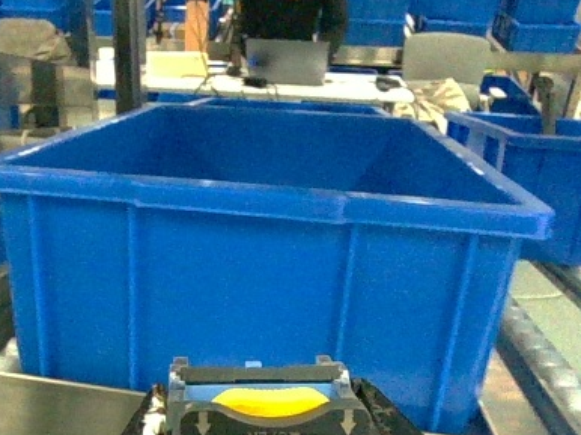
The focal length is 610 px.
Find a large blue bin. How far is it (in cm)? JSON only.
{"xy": [220, 237], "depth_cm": 37.8}
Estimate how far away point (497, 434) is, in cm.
45.2
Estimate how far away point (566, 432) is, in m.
0.46
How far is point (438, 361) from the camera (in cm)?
39.0
